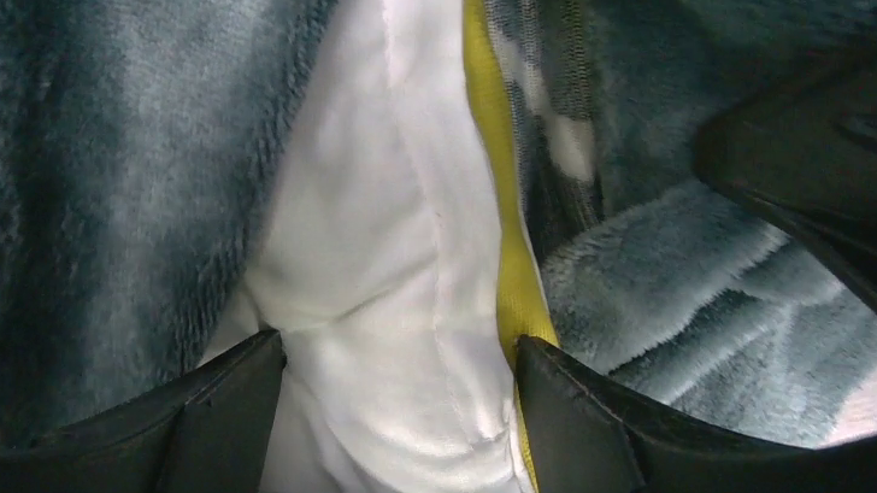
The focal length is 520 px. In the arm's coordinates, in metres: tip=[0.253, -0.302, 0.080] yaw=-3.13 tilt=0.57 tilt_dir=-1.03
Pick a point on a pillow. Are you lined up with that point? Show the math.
Pillow: pixel (377, 292)
Going straight down, the gripper lands at: (397, 345)
Offset right in the picture ≈ -0.002 m
Offset up in the picture ≈ 0.020 m
Picture right, in the arm's axes = (cos(yaw), sin(yaw)) = (cos(-3.13), sin(-3.13)) = (-1.000, -0.012)
Picture up, in the arm's axes = (-sin(yaw), cos(yaw)) = (0.012, -1.000)
Move = offset right * picture right + offset up * picture up = -0.002 * (-1.000, -0.012) + 0.020 * (0.012, -1.000) = (0.002, -0.020) m
Target = tip + move = (0.253, -0.302) + (0.002, -0.020) = (0.255, -0.322) m
Length of the move = sqrt(0.002^2 + (-0.020)^2) = 0.02010 m
Lined up (within 0.02 m)? 0.02010 >= 0.02, so no
